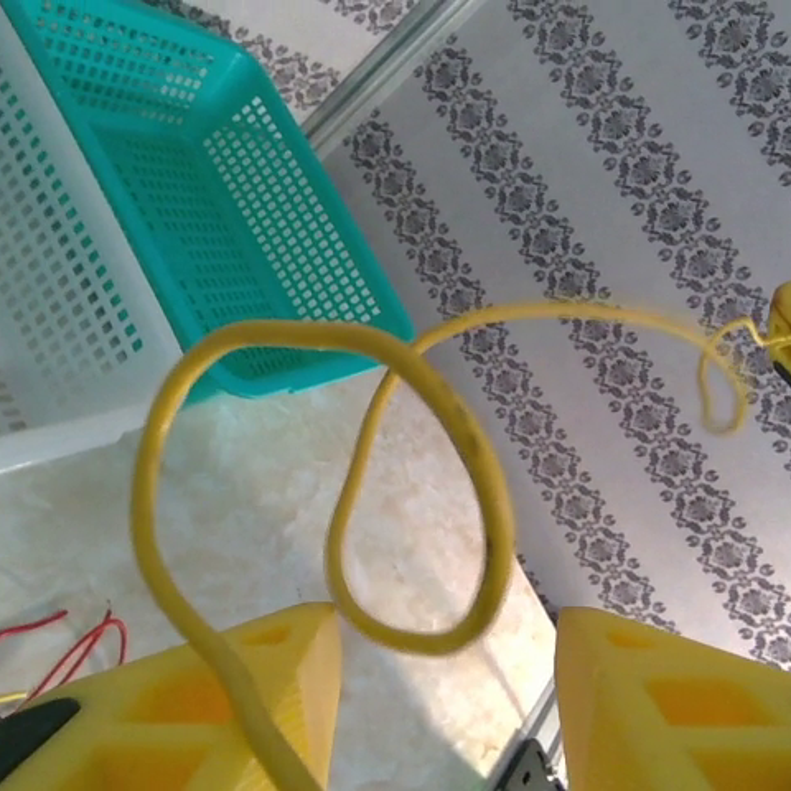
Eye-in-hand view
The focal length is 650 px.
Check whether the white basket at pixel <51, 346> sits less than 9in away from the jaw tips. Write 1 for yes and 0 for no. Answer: 0
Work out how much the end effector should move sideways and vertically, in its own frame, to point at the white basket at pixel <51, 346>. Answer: left by 9.8in / down by 3.0in
